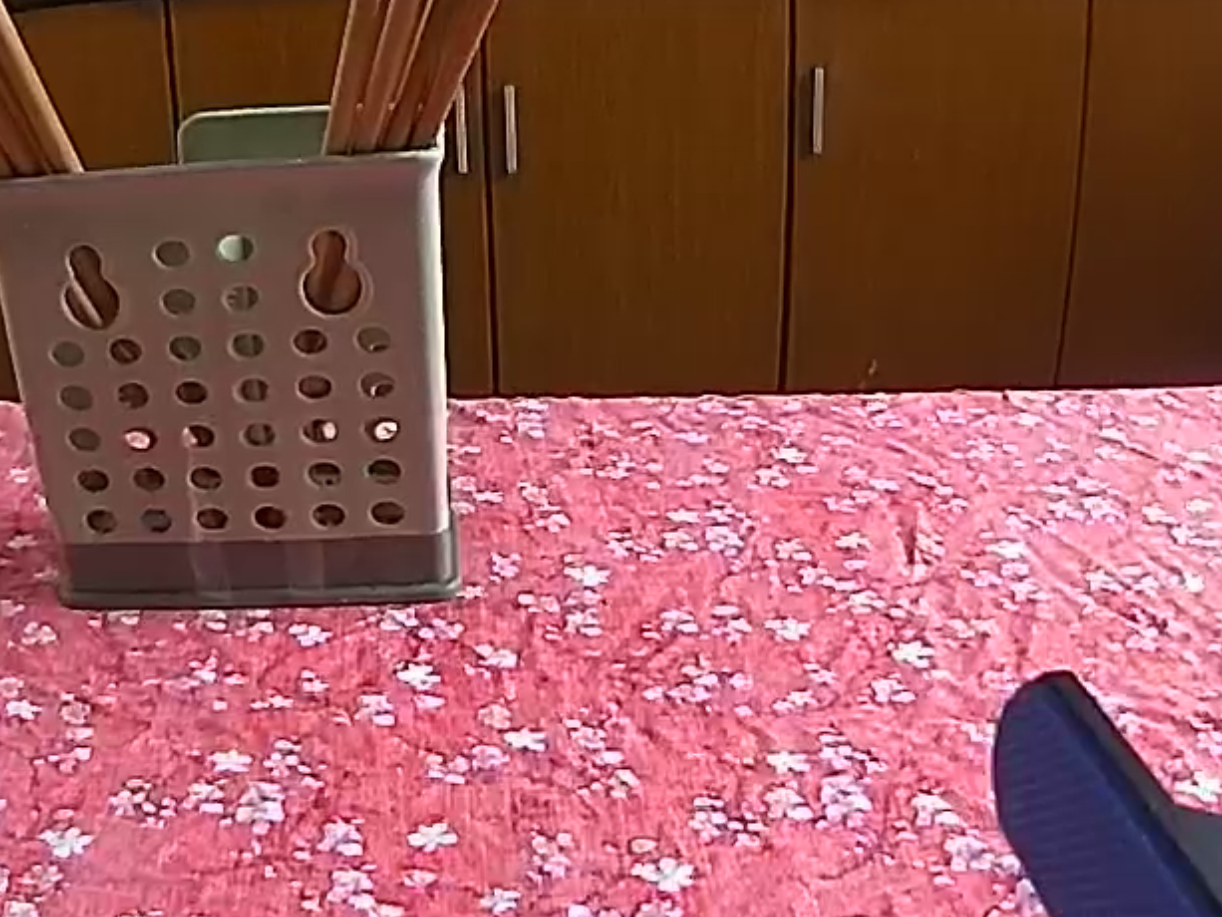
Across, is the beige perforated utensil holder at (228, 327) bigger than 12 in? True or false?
false

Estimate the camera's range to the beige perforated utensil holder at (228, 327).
roughly 0.345 m

